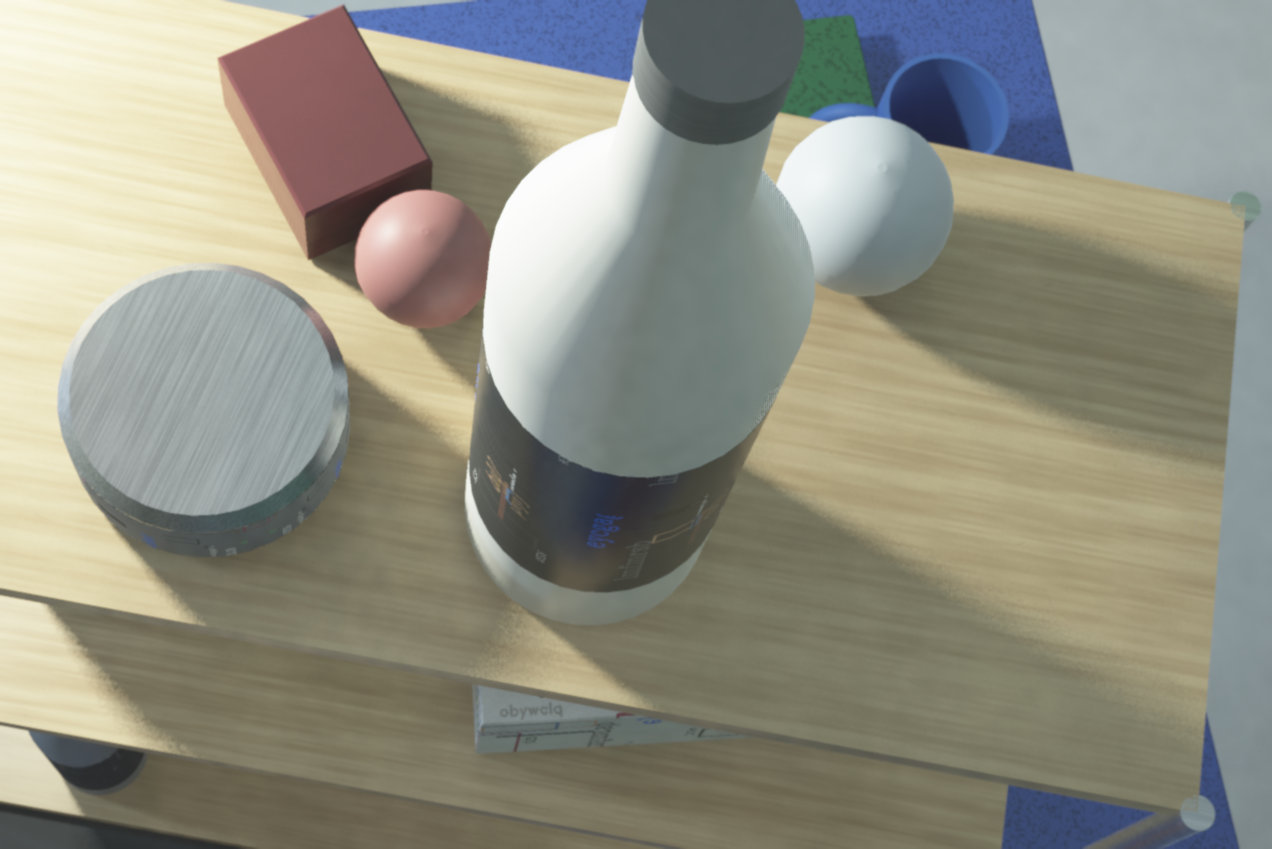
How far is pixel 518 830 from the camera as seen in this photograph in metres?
1.127

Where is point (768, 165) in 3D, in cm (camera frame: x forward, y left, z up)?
(72.8, -4.4, 8.6)

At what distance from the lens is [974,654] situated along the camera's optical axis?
0.681 metres

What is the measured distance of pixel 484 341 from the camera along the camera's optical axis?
53.7cm

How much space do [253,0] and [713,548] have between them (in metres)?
1.640

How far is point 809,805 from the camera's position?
0.903 meters

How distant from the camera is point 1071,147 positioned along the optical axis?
2245mm

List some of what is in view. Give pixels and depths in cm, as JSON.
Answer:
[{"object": "can", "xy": [205, 409], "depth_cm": 64.4}, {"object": "block", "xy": [323, 127], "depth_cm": 67.8}]

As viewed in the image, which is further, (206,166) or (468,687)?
(468,687)

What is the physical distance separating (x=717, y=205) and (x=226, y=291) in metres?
0.259

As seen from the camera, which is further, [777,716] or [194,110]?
[194,110]

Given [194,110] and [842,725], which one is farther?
[194,110]

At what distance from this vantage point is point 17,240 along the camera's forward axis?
692 mm

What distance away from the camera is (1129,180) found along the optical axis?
224.0cm

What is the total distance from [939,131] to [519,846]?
1.561 feet

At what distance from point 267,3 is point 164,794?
49.41 inches

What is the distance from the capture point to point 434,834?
112.2 centimetres

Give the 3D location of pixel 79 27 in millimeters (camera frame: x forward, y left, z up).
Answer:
(718, 182, 130)
